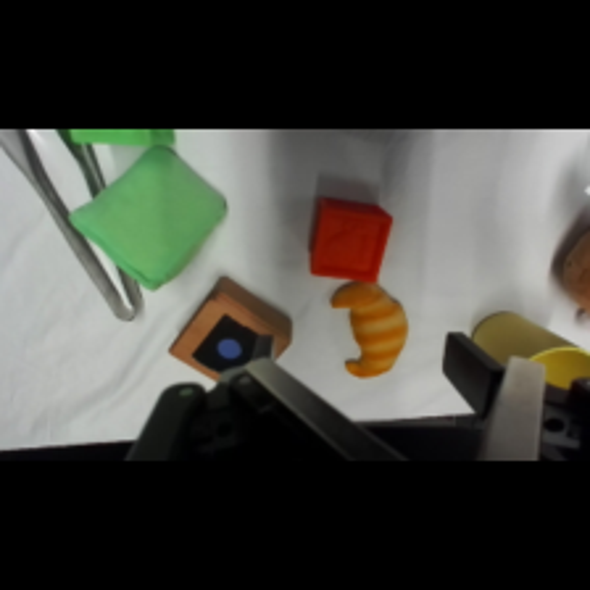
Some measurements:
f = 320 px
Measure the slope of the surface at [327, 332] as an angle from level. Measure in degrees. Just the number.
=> 0
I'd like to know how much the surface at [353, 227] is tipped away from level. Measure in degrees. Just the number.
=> 5
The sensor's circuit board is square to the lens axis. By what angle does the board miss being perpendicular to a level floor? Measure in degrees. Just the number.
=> 67
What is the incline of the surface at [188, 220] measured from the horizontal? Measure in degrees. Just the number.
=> 41
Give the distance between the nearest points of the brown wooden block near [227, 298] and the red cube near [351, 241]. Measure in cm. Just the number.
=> 6.6
